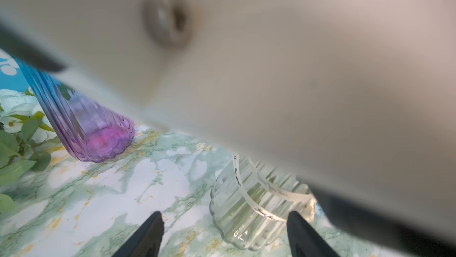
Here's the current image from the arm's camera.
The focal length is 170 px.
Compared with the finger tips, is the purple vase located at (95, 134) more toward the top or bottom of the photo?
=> top
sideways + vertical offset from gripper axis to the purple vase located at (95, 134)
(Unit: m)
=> 0.196 meters left and 0.043 meters down
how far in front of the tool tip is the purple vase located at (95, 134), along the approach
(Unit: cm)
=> approx. 16.3 centimeters
